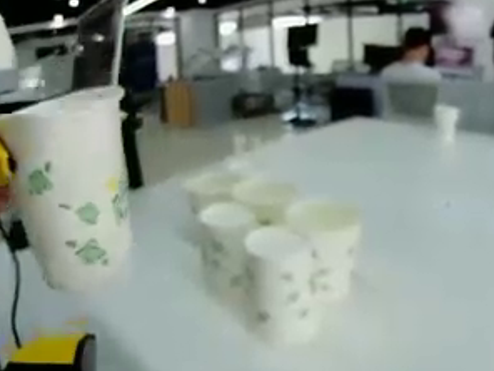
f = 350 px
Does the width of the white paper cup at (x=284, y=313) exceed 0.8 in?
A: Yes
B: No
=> A
